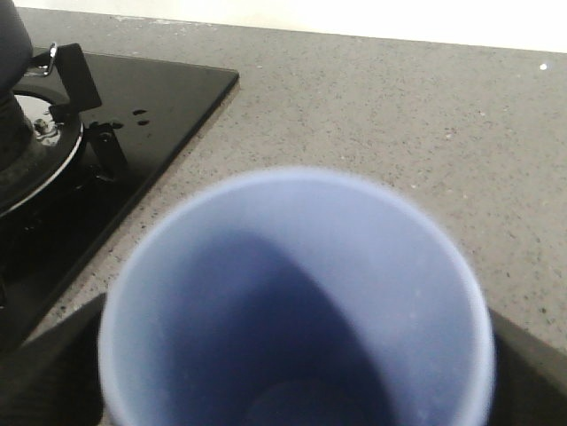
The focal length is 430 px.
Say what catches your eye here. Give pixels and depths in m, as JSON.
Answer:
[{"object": "cup", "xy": [301, 294], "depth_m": 0.138}]

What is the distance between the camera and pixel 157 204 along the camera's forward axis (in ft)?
0.916

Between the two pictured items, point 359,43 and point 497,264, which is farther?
point 359,43

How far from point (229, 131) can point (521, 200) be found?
0.206 meters

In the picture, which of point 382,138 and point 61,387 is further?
point 382,138

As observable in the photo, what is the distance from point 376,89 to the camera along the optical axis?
36.5 centimetres

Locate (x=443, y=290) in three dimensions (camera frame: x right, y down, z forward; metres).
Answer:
(0.036, 0.020, 0.101)

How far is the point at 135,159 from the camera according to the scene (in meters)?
0.303

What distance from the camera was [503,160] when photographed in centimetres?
29.2

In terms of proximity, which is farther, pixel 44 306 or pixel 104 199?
pixel 104 199

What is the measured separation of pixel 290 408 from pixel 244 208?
78mm

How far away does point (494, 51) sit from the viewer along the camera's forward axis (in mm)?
396

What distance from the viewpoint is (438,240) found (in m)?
0.103

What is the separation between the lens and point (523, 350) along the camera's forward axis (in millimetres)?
80

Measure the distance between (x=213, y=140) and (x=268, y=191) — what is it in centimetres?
21.5

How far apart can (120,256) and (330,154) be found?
15.3cm

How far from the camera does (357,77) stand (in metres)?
0.380

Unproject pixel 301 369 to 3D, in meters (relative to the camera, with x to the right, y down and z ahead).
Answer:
(0.005, 0.060, 0.157)
